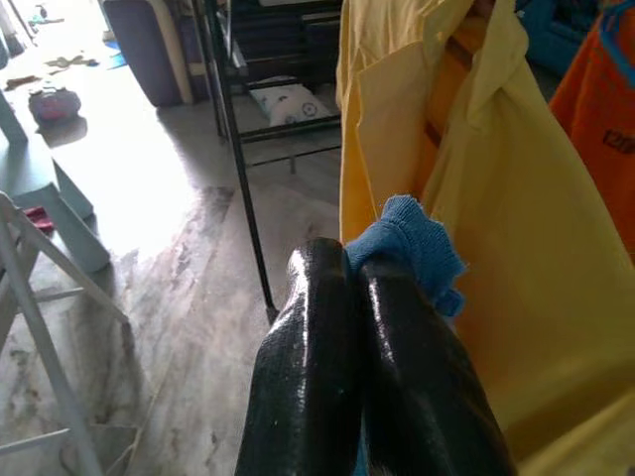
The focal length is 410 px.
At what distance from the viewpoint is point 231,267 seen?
3.496 ft

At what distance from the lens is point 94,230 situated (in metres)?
1.168

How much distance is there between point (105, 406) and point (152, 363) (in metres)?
0.116

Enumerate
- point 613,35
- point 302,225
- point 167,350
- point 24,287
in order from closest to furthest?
point 613,35
point 24,287
point 167,350
point 302,225

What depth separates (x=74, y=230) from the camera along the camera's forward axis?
98.0cm

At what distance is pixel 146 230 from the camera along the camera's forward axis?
3.824ft

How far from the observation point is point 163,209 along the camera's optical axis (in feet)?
4.023

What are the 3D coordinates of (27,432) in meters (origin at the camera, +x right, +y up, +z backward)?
(-0.572, -0.382, -0.789)

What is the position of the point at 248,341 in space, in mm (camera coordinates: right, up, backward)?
(-161, -235, -912)

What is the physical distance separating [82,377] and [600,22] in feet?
3.551

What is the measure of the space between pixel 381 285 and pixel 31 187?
1028mm

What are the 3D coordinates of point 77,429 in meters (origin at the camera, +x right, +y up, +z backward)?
(-0.385, -0.306, -0.640)

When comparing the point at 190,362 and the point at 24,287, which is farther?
the point at 190,362

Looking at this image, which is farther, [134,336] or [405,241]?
[134,336]

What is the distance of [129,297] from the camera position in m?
1.002

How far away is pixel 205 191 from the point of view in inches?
50.42

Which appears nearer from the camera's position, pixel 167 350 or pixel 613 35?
pixel 613 35

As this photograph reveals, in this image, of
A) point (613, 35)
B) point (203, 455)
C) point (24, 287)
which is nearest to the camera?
point (613, 35)

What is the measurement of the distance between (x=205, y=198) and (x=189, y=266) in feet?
0.892

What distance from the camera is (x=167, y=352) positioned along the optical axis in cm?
89.7

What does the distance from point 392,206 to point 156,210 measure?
4.076 feet

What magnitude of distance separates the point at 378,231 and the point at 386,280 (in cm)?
1.7

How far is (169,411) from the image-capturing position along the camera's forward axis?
81.0cm
